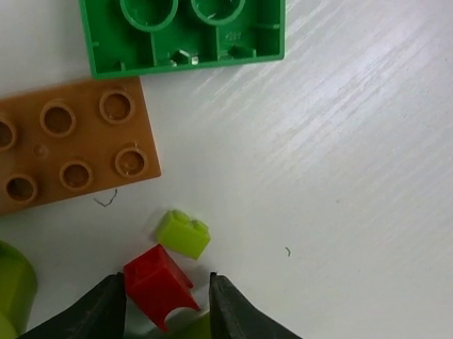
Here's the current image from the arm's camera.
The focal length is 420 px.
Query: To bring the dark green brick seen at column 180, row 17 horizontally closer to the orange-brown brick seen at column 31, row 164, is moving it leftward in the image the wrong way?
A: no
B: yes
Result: A
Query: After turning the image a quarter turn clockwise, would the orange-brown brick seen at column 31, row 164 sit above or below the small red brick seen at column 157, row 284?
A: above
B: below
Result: A
